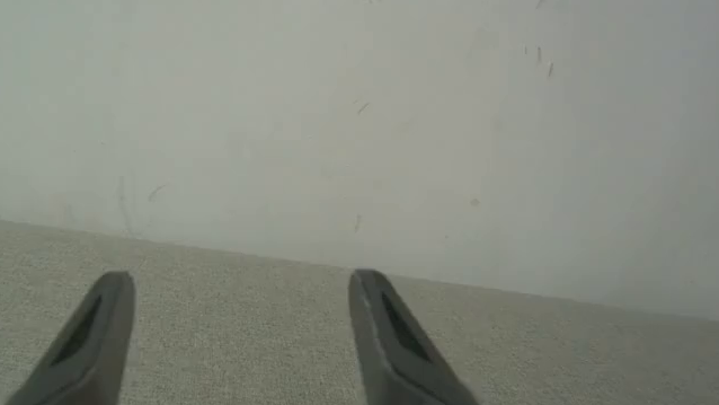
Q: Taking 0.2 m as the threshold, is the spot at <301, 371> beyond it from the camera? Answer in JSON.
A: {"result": true}
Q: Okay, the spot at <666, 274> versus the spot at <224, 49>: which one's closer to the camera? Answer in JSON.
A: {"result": "spot at <224, 49>"}
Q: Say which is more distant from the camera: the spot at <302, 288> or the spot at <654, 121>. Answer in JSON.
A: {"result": "spot at <654, 121>"}
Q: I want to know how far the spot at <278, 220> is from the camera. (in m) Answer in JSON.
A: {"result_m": 0.618}
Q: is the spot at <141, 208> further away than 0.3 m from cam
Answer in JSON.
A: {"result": true}
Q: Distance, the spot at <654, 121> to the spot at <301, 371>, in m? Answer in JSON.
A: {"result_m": 0.513}
